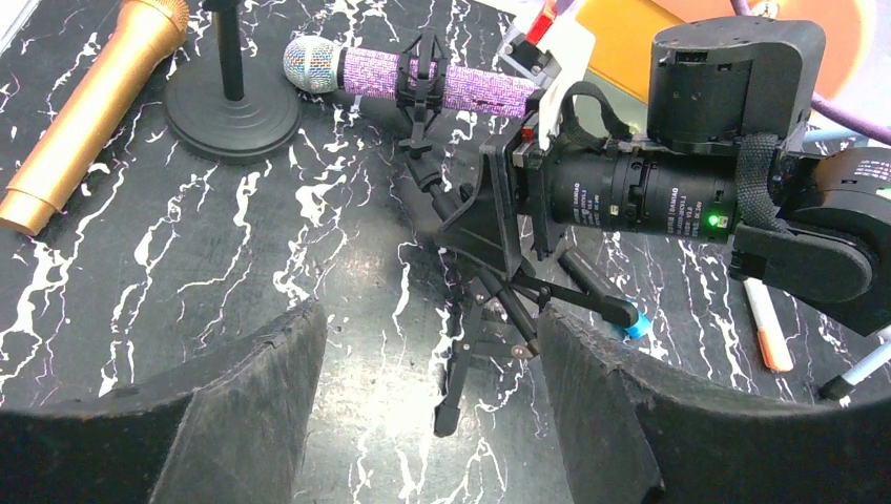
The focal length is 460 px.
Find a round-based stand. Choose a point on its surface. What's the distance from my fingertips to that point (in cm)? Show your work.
Where the fingertips would meet: pixel (429, 310), depth ~ 14.9 cm
Round-based stand: pixel (231, 105), depth ~ 38.2 cm
Ahead = object depth - fingertip depth = 38.2 - 14.9 = 23.3 cm
Right of the fingertips ~ -17.2 cm
Down from the fingertips ~ -14.6 cm
Total distance = sqrt(ahead**2 + right**2 + down**2) = sqrt(23.3**2 + (-17.2)**2 + (-14.6)**2) = 32.4 cm
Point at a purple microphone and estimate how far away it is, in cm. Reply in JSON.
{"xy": [372, 74], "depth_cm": 39.6}
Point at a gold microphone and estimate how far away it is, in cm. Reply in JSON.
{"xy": [95, 100], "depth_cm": 33.3}
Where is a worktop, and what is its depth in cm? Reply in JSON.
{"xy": [210, 263], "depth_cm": 34.3}
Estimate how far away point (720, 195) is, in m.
0.239
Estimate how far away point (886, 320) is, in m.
0.206
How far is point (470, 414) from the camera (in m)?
0.359
